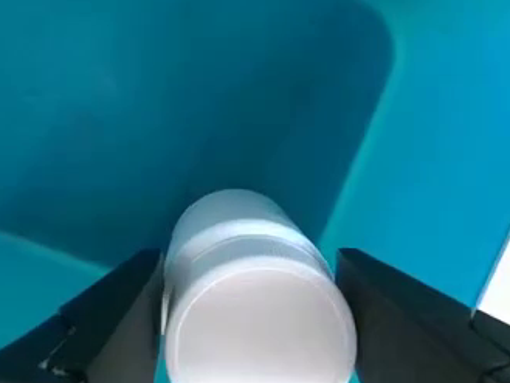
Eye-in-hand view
1. fingertips—the white pill bottle at (255, 323) distance in cm? A rough figure will do. Answer in JSON.
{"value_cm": 2}
